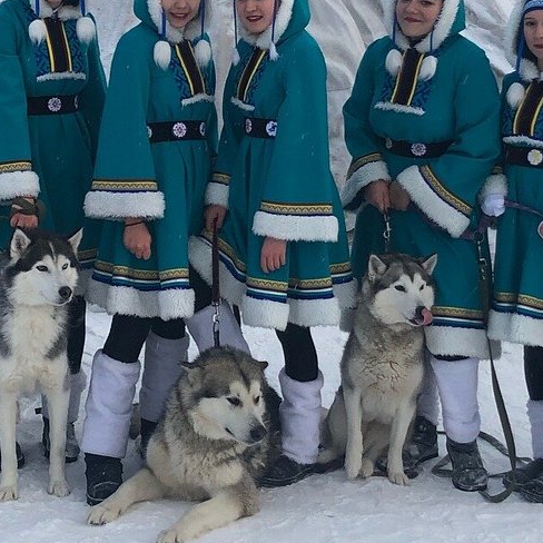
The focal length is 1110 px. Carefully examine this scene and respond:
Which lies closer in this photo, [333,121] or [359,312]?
[359,312]

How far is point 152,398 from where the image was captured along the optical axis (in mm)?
3591

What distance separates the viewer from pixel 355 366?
3399 mm

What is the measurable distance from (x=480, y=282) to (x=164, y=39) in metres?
1.21

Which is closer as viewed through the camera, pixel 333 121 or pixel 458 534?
pixel 458 534

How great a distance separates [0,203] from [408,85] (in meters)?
1.30

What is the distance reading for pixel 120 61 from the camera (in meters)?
3.20

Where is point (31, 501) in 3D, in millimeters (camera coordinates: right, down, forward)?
(-704, 671, 3268)

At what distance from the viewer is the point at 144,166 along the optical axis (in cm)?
320

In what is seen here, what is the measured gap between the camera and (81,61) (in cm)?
341

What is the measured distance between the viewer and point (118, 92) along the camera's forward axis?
3.20 m

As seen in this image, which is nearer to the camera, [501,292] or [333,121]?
[501,292]

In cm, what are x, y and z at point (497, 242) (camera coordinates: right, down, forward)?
(69, -9, 344)

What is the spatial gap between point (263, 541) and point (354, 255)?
1.00 meters

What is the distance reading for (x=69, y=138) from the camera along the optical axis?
11.2 ft

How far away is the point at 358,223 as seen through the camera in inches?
143

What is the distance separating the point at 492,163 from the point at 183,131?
94 cm

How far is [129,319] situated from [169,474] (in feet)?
1.55

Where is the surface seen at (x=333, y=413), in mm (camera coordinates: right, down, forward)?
(193, 448, 3604)

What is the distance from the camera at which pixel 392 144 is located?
3.50 meters

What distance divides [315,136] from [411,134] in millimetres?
359
